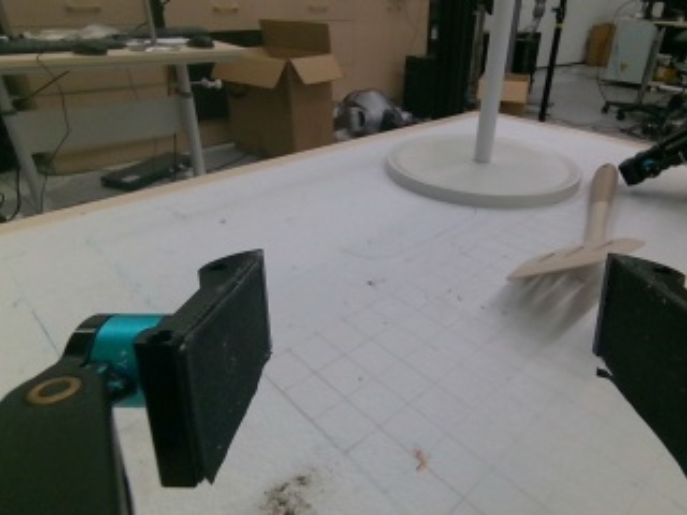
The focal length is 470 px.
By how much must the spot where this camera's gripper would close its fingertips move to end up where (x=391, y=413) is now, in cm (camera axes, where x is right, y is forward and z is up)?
(0.3, 10.5, -6.5)

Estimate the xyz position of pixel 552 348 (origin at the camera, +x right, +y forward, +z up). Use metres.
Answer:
(0.118, 0.251, -0.051)

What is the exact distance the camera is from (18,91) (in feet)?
6.026

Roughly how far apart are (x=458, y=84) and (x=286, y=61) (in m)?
1.019

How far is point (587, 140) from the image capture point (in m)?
0.622

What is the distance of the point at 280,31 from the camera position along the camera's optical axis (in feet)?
8.229

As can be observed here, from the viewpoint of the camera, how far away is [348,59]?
121.69 inches

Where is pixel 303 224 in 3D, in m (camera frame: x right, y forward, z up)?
(-0.032, 0.396, 0.028)

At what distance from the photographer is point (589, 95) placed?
3993mm

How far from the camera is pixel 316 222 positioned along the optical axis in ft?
1.306

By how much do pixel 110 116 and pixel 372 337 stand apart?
6.165 ft

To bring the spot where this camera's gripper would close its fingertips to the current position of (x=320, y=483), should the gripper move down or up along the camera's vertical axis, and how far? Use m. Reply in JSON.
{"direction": "down", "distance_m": 0.083}

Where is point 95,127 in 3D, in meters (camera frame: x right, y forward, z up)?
(-0.913, 1.811, 0.482)

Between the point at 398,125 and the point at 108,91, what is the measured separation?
4.716 ft

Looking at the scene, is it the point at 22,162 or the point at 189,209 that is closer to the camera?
the point at 189,209

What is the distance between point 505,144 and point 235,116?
228.9 cm

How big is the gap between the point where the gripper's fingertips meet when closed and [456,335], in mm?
163

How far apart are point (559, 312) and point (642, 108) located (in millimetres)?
3744

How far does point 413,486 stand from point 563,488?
0.199ft

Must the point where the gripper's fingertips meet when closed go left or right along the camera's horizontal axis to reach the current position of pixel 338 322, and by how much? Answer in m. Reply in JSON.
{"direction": "left", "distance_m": 0.023}

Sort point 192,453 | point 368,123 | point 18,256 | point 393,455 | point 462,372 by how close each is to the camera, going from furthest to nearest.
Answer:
point 368,123, point 18,256, point 462,372, point 393,455, point 192,453

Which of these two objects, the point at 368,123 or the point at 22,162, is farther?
the point at 368,123

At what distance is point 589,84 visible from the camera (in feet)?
14.600

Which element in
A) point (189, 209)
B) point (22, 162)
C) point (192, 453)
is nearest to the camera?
point (192, 453)

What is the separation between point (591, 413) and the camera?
211 mm

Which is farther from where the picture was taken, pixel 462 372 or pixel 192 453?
pixel 462 372

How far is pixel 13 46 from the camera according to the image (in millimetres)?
1360
